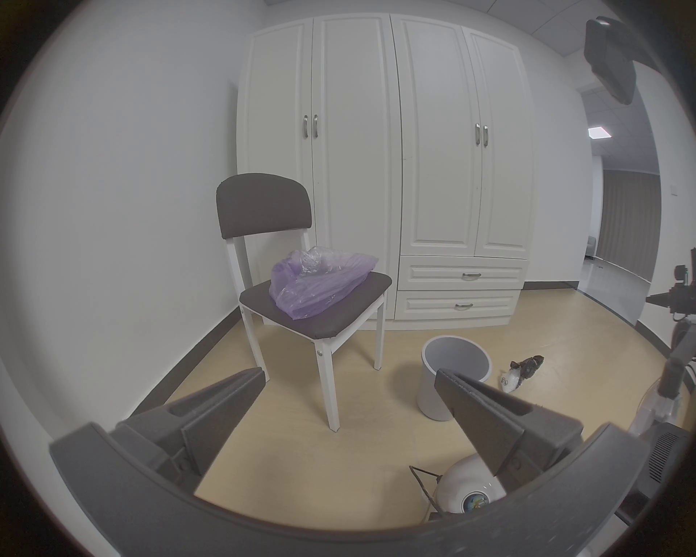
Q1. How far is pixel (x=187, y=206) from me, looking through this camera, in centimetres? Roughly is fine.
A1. 70 centimeters

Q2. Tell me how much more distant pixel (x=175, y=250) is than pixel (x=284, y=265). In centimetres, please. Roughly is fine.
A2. 14 centimeters

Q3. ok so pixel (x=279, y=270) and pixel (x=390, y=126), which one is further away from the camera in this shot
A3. Pixel (x=390, y=126)

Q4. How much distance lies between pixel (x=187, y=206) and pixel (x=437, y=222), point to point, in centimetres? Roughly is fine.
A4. 120 centimeters

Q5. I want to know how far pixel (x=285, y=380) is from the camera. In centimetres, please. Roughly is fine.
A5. 73 centimeters

